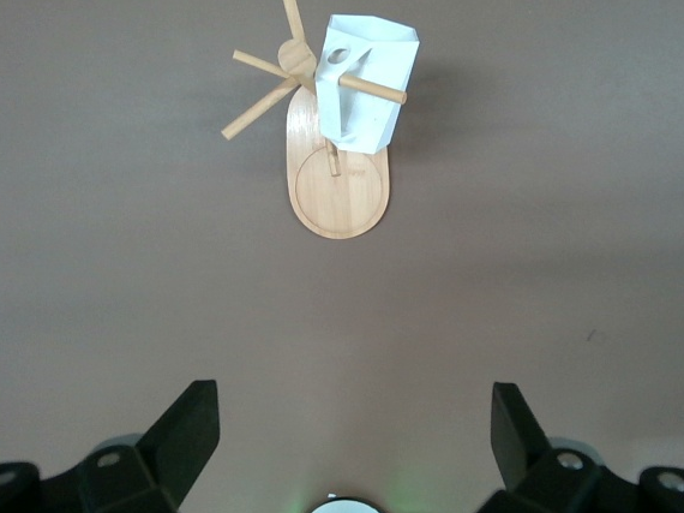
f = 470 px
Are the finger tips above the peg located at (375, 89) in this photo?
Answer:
No.
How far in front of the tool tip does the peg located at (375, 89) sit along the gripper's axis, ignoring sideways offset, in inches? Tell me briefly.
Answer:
7.9 in from the fingertips.
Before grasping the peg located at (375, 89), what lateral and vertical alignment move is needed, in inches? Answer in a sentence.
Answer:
Go 0.1 in to the right and 6.1 in up.
